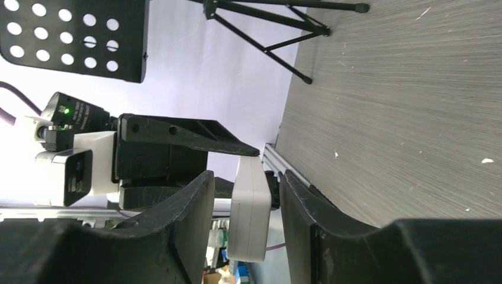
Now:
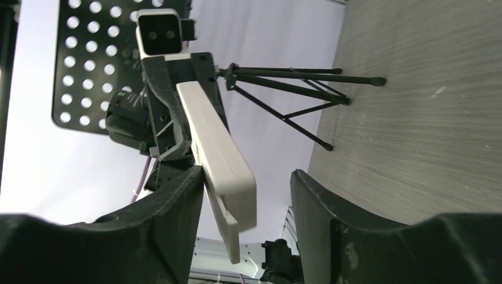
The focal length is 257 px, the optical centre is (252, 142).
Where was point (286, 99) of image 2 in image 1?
[262, 33]
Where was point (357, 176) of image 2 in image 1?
[338, 104]
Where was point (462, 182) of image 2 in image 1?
[439, 96]
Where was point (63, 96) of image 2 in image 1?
[10, 25]
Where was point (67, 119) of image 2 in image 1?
[21, 54]
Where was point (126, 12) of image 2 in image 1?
out of view
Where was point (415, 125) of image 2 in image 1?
[398, 49]
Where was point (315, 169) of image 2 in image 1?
[293, 103]
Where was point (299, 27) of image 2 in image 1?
out of view
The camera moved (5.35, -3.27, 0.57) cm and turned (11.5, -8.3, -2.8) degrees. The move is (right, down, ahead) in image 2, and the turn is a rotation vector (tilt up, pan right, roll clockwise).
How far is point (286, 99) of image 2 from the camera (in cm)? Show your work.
In image 1: (262, 33)
Lens distortion: small
Without the rotation = (262, 33) rotated by (-11.5, 8.3, 2.8) degrees = (302, 90)
Parallax in x = 302 - 286 = 16 px
Pixels from centre = 302 - 252 = 50 px
Depth = (focal length × move right - pixels from centre × move ahead) / parallax = (257 × 5.35 - 50 × 0.57) / 16 = (1374.95 - 28.5) / 16 = 1346.45 / 16 = 84.2 cm
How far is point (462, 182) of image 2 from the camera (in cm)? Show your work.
In image 1: (439, 96)
Lens distortion: small
Without the rotation = (439, 96) rotated by (-11.5, 8.3, 2.8) degrees = (501, 157)
Parallax in x = 501 - 462 = 39 px
Pixels from centre = 501 - 252 = 249 px
Depth = (focal length × move right - pixels from centre × move ahead) / parallax = (257 × 5.35 - 249 × 0.57) / 39 = (1374.95 - 141.93) / 39 = 1233.02 / 39 = 31.6 cm
